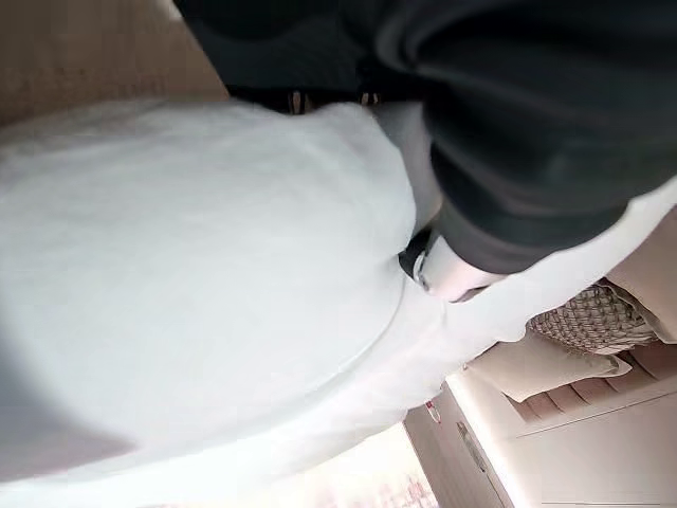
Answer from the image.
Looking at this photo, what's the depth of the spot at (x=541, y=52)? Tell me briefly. It's about 2.5 inches away.
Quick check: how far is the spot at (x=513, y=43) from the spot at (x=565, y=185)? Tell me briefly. About 1.6 inches, straight-line.
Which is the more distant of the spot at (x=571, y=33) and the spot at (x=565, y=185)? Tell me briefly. It would be the spot at (x=565, y=185).
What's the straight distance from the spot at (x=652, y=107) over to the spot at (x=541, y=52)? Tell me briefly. Looks like 0.9 inches.
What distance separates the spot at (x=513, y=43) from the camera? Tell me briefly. I'd say 2.6 inches.
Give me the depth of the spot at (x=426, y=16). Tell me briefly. Somewhere near 2.8 inches.
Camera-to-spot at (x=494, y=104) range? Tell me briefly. Depth: 3.1 inches.
